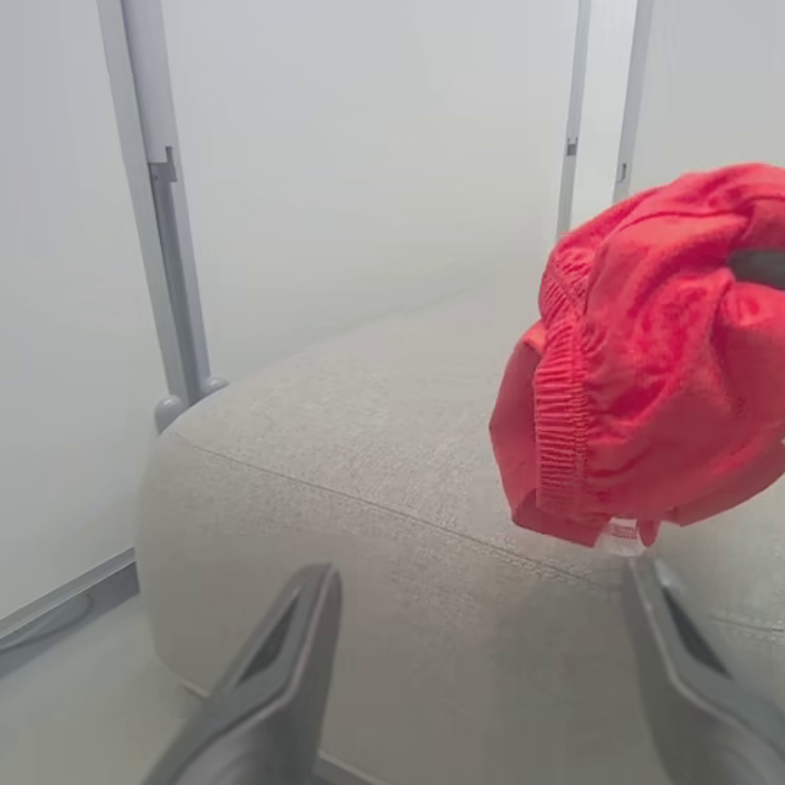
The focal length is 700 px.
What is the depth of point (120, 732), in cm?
66.3
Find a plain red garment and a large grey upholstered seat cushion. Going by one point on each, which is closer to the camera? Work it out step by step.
Plain red garment: pixel (677, 360), depth: about 20.4 cm
Large grey upholstered seat cushion: pixel (326, 465), depth: about 45.1 cm
Depths: 20.4 < 45.1
Closer: plain red garment
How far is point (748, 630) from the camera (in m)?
0.342
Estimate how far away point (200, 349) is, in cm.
82.6
